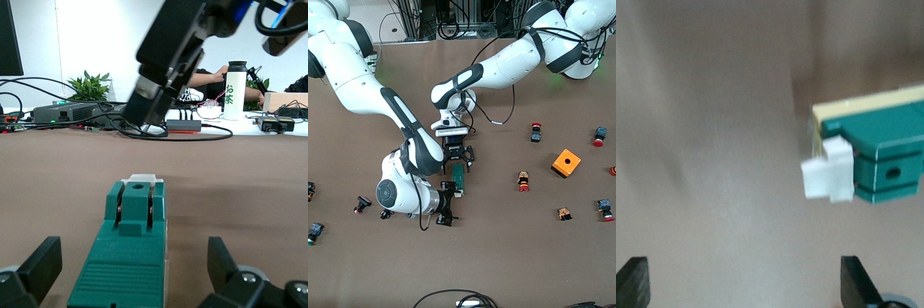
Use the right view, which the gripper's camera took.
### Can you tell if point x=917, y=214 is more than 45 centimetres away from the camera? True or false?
False

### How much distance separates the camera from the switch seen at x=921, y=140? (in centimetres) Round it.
17 centimetres

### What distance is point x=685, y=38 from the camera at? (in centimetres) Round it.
16 centimetres

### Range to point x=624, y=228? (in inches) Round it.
9 inches

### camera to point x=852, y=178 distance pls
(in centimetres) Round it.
18 centimetres

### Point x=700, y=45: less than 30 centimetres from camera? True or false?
True

